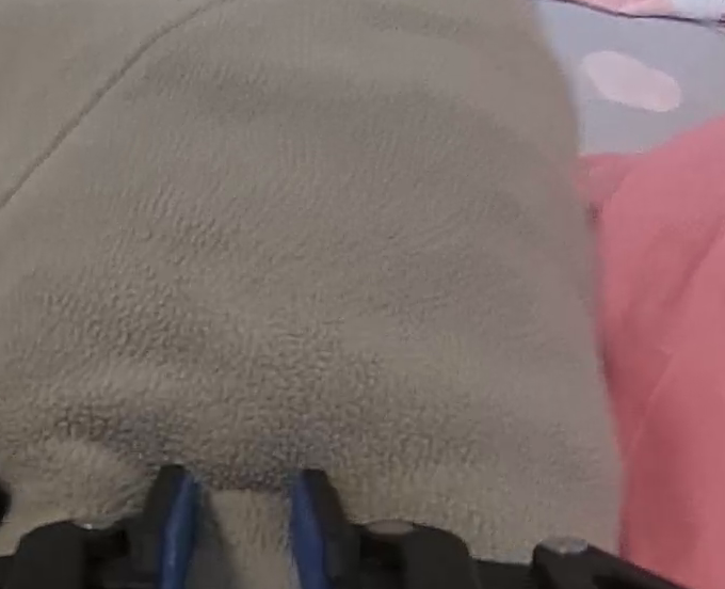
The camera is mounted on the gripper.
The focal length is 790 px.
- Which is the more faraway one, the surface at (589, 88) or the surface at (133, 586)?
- the surface at (589, 88)
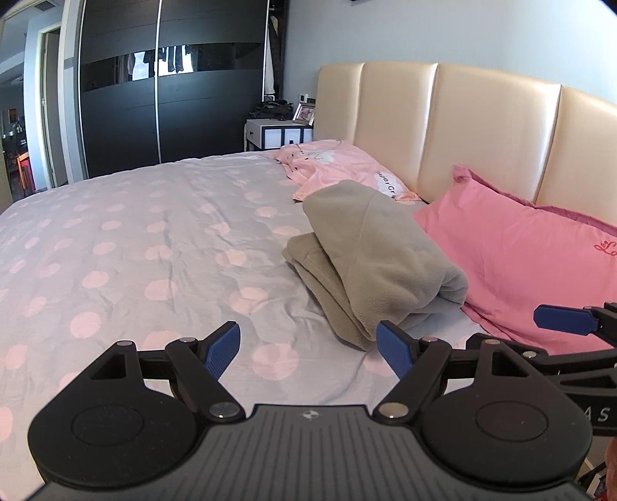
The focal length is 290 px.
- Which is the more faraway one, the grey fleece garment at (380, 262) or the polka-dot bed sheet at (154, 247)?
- the polka-dot bed sheet
